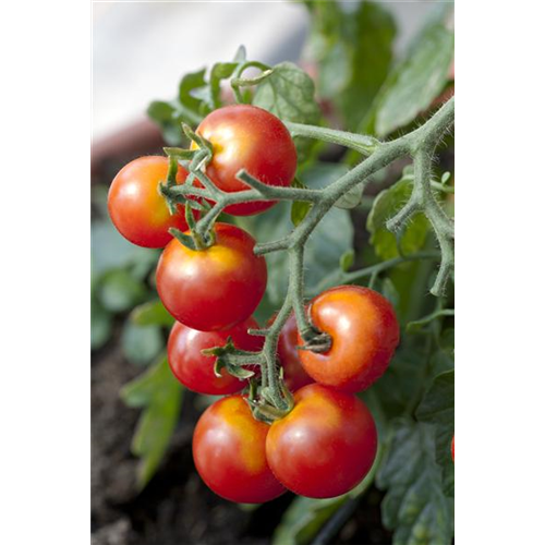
1. I need the width of the red cherry tomato at <323, 443>.
1.2 in
2. What is the real-world size of the cherry tomato cluster at its longest?
4.0 in
3. What depth does the camera see the red cherry tomato at <323, 443> at?
12.6 in
